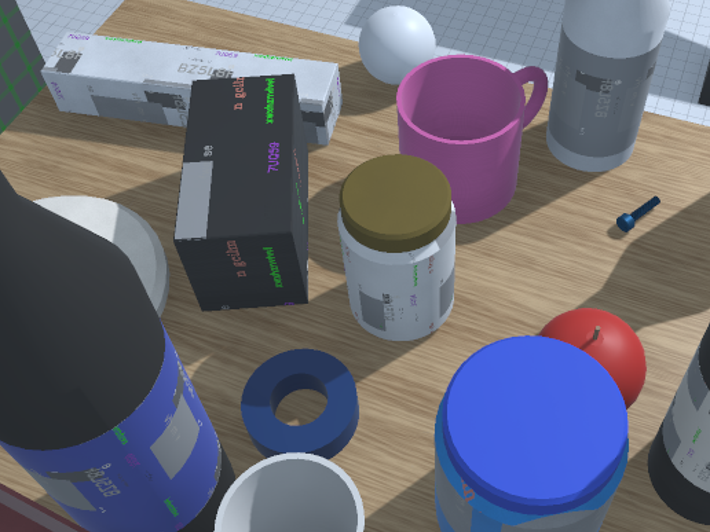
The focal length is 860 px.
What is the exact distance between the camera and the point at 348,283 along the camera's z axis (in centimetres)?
49.6

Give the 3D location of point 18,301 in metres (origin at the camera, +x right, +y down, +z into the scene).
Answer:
(-0.106, 0.011, 0.282)

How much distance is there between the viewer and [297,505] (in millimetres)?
429

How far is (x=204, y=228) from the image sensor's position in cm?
48.5

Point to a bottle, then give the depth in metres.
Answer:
(608, 50), 0.497 metres

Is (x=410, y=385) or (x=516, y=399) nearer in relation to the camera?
(x=516, y=399)

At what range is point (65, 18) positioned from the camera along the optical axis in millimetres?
2131

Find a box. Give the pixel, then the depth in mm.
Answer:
(244, 194), 498 mm

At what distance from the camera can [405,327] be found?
49.8cm

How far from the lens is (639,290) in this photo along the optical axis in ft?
1.72

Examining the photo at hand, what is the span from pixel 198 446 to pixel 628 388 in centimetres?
21.7

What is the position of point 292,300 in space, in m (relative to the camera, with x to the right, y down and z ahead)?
(-0.038, 0.021, 0.534)

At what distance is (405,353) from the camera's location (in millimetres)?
512

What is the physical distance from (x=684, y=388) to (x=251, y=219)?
0.25 m

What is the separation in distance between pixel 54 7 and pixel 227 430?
193.4cm

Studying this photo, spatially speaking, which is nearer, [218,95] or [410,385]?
[410,385]

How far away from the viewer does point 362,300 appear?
490 mm

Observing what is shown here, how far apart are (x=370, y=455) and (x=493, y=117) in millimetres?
245

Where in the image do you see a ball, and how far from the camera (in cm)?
(395, 43), 60.4 cm
